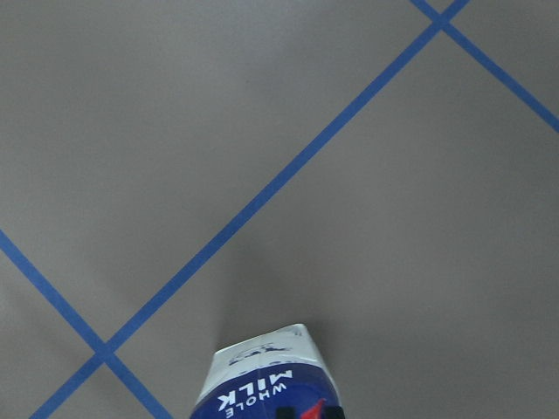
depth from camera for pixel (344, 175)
About 340 millimetres
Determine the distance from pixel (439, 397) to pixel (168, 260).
About 240 millimetres
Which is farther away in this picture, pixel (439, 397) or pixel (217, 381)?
Pixel (439, 397)
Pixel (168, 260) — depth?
About 329 millimetres
